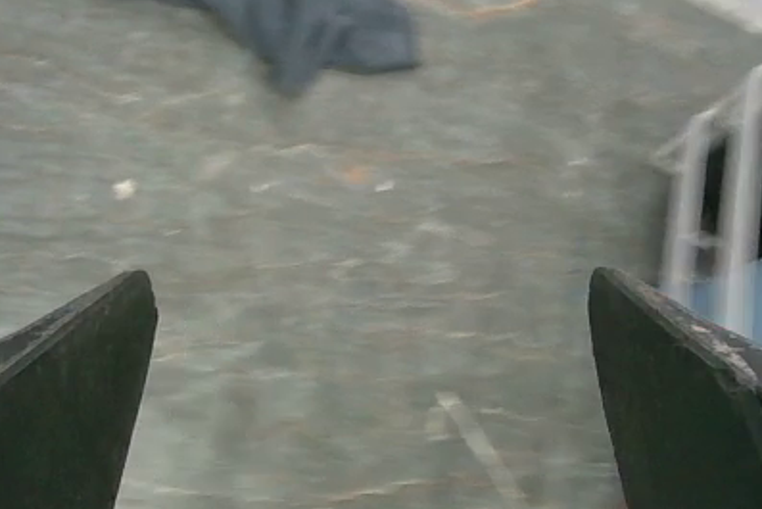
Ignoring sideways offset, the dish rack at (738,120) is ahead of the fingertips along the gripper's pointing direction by 7.9 inches.
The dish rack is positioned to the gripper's right.
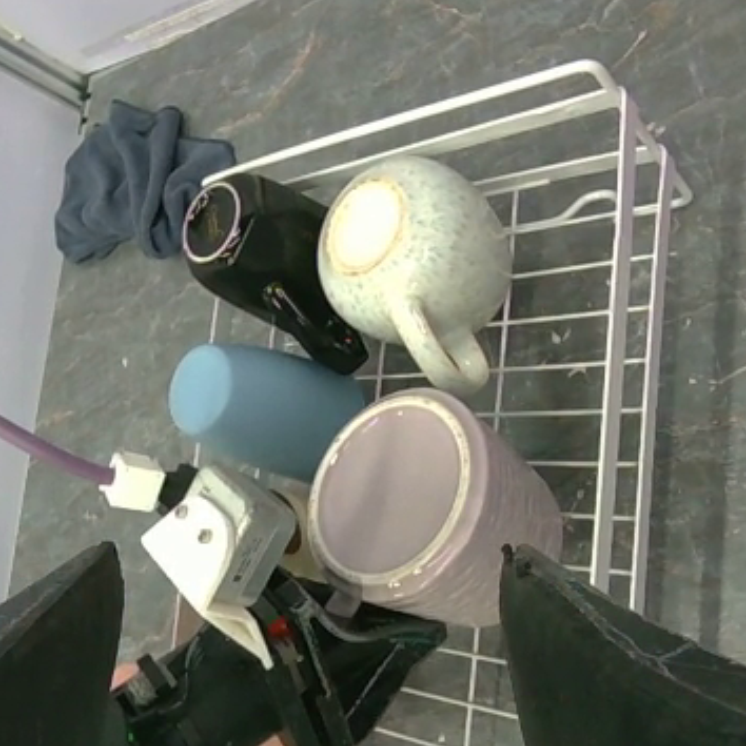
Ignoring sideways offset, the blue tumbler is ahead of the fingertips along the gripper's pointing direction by 9.4 inches.
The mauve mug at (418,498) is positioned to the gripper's right.
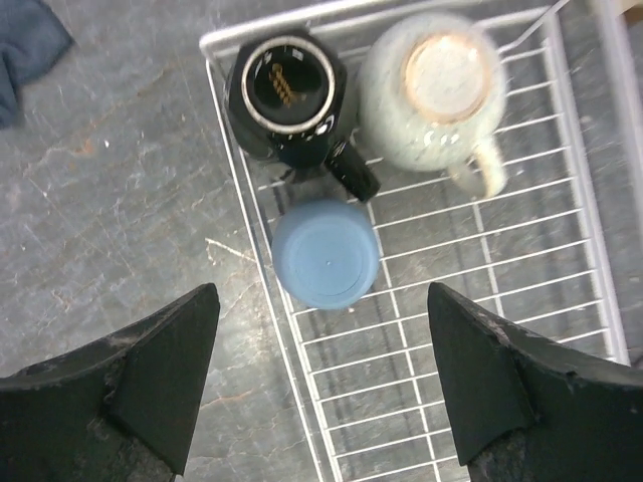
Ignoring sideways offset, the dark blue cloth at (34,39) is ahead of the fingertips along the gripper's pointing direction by 10.5 inches.
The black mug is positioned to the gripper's left.
